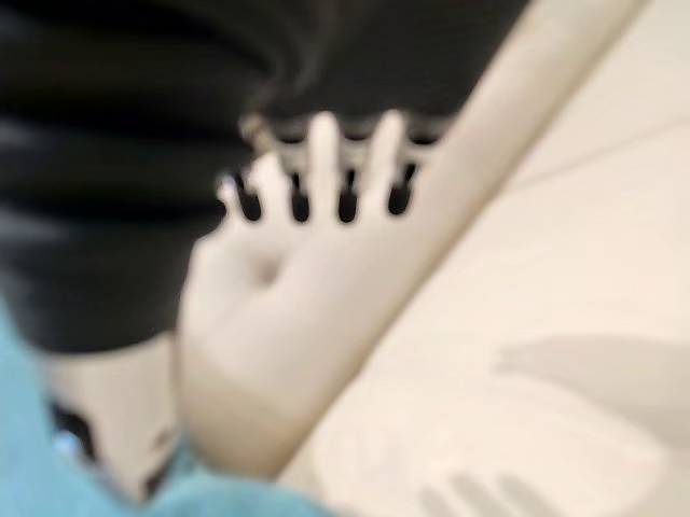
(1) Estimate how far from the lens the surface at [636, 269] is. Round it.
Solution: The surface at [636, 269] sits about 30 centimetres away.
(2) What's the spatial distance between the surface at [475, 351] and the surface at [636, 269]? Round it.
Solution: Approximately 16 centimetres.
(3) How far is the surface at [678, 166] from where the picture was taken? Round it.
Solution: 32 centimetres, roughly.
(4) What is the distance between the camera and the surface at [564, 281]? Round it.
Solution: Around 34 centimetres.
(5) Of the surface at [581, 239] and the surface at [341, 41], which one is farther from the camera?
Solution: The surface at [581, 239] lies farther out.
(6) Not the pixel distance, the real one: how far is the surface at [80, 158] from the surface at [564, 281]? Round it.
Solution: I'd say 40 centimetres.
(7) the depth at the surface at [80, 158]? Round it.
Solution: About 6 centimetres.
